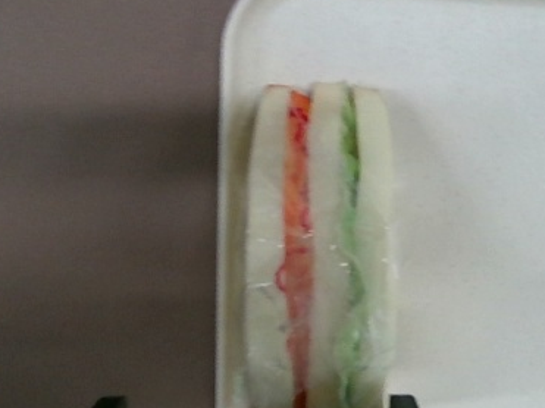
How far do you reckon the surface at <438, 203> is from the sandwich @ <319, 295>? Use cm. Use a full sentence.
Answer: Between the surface at <438, 203> and the sandwich @ <319, 295>, the distance is 10.3 cm.
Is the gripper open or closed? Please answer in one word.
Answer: Open
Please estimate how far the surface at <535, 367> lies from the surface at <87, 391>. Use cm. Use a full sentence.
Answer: The distance separating the surface at <535, 367> and the surface at <87, 391> is roughly 20.6 cm.
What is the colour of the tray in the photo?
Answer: The tray is an off-white or cream colour.
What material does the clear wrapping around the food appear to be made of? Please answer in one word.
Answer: Plastic
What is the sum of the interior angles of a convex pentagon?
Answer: The interior angles of a convex pentagon sum to 540 degrees.
